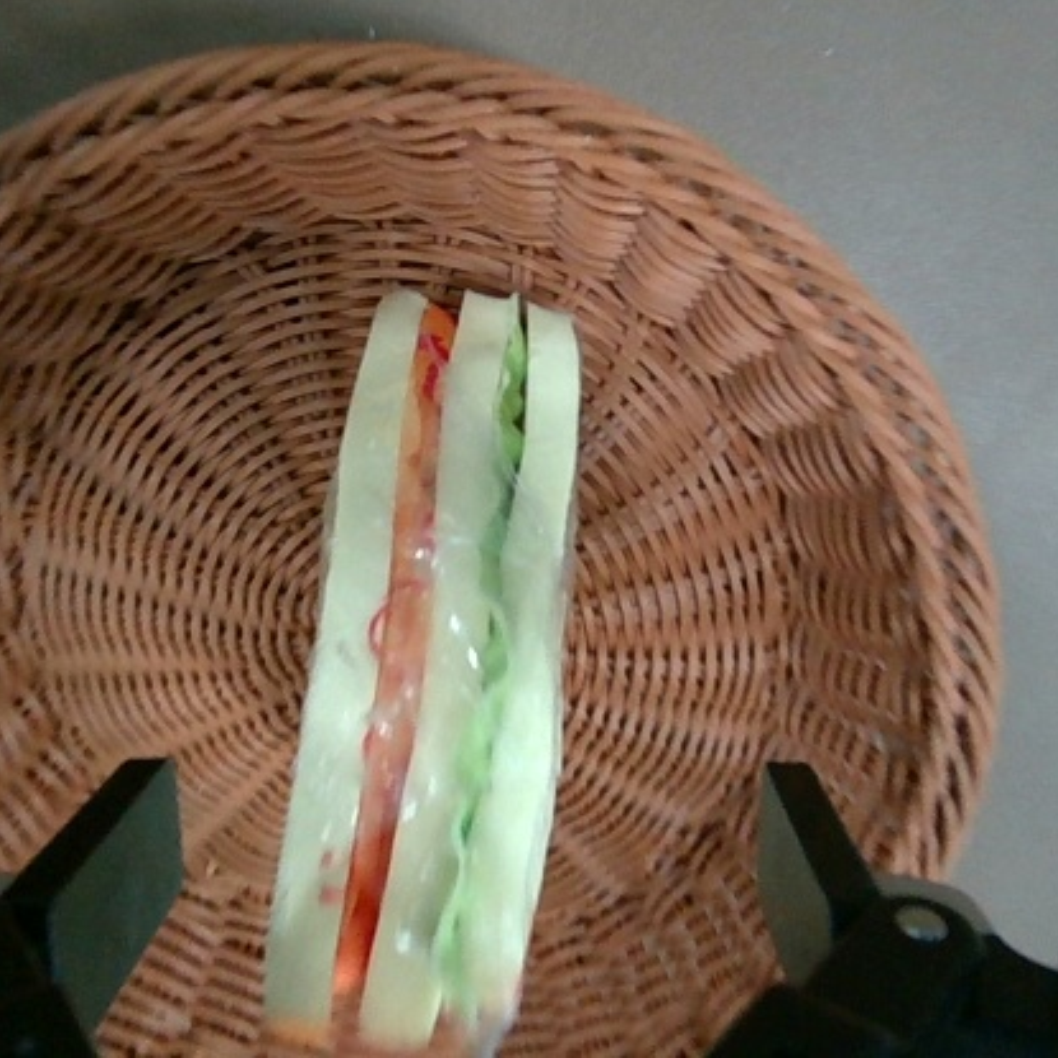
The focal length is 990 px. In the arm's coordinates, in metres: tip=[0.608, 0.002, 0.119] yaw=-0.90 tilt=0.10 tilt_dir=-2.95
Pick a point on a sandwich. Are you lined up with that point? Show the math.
Sandwich: pixel (444, 679)
Going straight down, the gripper lands at: (496, 678)
Gap right in the picture ≈ -0.010 m
Gap up in the picture ≈ 0.000 m
Picture right, in the arm's axes = (cos(yaw), sin(yaw)) = (cos(-0.90), sin(-0.90)) = (0.622, -0.783)
Picture up, in the arm's axes = (-sin(yaw), cos(yaw)) = (0.783, 0.622)
Move = gap right × picture right + gap up × picture up = -0.010 × (0.622, -0.783) + 0.000 × (0.783, 0.622) = (-0.006, 0.008) m
Goal = tip + move = (0.608, 0.002) + (-0.006, 0.008) = (0.602, 0.010) m
Length of the move = √((-0.006)² + 0.008²) = 0.010 m
Lined up (within 0.02 m)? 0.010 < 0.02, so yes
